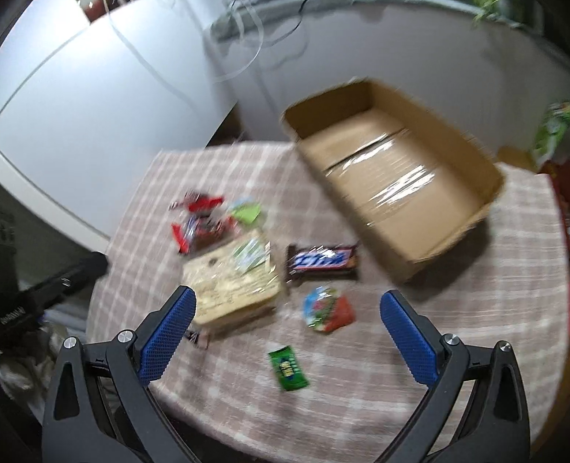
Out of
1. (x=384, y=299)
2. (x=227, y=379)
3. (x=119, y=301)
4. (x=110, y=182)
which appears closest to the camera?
(x=384, y=299)

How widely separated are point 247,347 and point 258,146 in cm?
29.9

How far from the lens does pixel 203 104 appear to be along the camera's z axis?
0.575 metres

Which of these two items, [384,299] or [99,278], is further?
[99,278]

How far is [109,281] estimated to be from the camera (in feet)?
1.049

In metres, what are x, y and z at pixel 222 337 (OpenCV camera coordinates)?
(-0.070, 0.118, 0.226)

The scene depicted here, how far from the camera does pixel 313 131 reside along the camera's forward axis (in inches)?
12.71

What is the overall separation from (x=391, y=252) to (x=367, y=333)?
0.085 metres

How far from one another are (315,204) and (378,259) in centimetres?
10.1

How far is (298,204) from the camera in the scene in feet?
0.917

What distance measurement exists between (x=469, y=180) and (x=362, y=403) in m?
0.275

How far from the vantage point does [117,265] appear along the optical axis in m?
0.330

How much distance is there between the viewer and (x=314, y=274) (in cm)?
22.9

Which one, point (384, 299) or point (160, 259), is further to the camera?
point (160, 259)

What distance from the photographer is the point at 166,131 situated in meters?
0.482

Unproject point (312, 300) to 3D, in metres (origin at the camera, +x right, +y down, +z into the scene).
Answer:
(0.026, 0.065, 0.205)

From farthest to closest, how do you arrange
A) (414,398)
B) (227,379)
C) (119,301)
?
(119,301) > (227,379) > (414,398)

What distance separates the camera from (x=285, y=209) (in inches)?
11.05

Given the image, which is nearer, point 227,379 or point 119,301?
point 227,379

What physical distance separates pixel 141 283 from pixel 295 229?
0.251 meters

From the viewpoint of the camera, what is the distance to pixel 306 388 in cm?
17.9

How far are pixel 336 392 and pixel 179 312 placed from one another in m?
0.170

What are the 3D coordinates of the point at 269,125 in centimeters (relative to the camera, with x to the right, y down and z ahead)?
(-5.9, -40.4, 79.7)
